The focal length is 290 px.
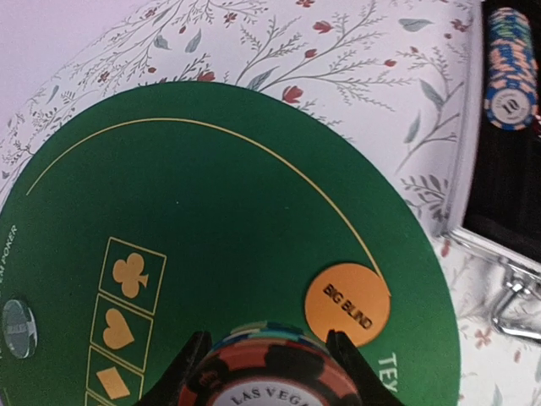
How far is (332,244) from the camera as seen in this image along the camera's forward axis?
0.16 m

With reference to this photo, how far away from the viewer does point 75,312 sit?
0.19 metres

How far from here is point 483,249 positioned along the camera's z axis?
0.398 ft

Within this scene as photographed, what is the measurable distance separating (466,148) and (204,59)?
0.679 ft

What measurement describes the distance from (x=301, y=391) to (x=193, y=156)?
0.17m

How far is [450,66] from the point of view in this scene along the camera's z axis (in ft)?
0.58

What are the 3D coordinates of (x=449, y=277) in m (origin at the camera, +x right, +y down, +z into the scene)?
(0.109, 0.047, 0.146)

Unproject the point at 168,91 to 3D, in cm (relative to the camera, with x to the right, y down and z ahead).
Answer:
(-8.2, -8.9, 21.8)

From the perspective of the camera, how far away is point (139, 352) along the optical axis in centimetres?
16.9

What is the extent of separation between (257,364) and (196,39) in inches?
10.19

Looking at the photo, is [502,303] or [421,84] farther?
[421,84]

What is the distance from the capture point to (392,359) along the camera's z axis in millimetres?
139

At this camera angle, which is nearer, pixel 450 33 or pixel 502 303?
pixel 502 303

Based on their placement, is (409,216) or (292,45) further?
(292,45)

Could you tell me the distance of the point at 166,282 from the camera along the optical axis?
17.8 cm

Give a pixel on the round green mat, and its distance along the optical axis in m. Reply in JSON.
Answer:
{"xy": [211, 220], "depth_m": 0.182}

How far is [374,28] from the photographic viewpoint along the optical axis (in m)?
0.20

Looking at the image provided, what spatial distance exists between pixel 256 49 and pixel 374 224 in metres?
0.16
